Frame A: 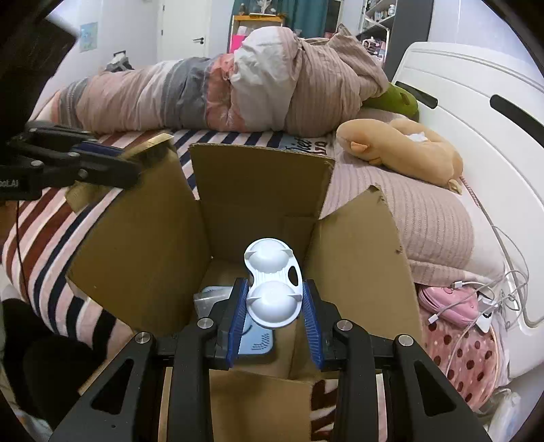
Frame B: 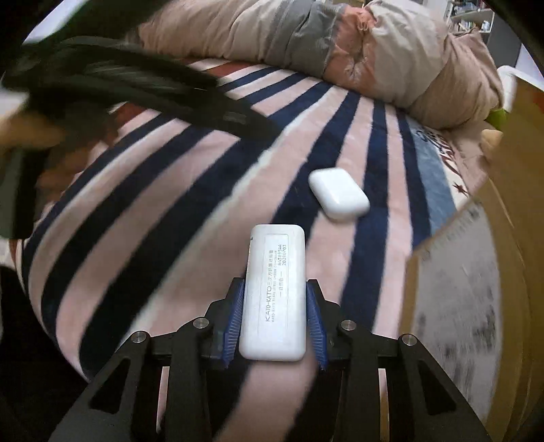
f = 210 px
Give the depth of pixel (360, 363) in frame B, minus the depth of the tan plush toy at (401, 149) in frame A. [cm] -28.4
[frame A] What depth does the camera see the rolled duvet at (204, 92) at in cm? 48.5
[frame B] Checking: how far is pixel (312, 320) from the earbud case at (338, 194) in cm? 10.9
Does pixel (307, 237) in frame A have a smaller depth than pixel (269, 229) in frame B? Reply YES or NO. NO
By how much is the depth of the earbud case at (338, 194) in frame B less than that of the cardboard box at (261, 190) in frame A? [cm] 3.4
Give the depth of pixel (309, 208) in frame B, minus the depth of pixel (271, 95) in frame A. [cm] -29.2
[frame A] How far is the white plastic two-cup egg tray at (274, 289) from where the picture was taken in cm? 11.2
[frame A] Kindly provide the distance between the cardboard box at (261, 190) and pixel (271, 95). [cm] 41.1
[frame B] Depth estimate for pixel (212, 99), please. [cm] 6.8
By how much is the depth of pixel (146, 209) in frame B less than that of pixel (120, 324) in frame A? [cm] 5.9
